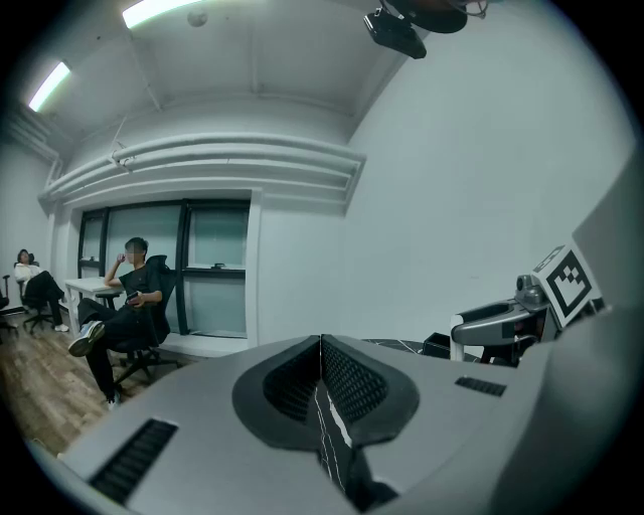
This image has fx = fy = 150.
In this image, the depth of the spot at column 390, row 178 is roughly 0.91 m.
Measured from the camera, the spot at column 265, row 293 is 1.46 m away.
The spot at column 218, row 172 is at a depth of 1.28 m.
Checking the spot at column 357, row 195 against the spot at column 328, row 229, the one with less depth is the spot at column 357, row 195.
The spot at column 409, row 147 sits 0.73 m from the camera.
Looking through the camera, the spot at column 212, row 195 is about 1.43 m away.
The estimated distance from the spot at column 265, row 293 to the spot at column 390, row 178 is 1.48 m.
